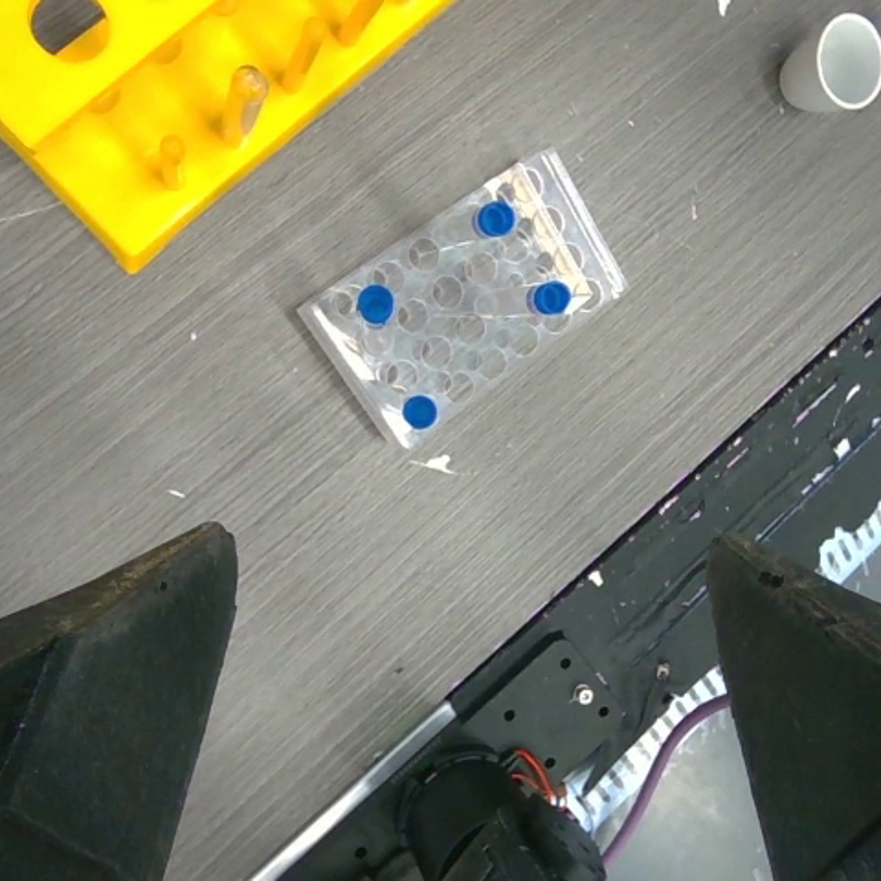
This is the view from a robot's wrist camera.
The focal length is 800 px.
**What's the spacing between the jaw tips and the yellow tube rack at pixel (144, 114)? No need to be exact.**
approx. 0.25 metres

